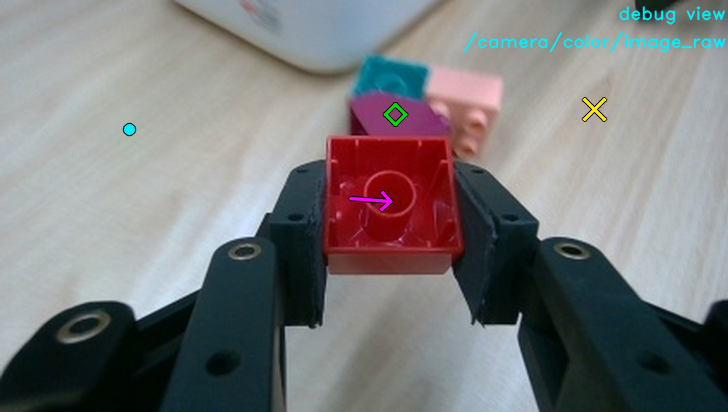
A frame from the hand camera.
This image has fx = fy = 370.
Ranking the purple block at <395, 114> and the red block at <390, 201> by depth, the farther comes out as the purple block.
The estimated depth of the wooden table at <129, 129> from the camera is 0.185 m.
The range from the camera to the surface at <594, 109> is 0.195 m.
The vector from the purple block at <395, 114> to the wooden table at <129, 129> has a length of 0.135 m.
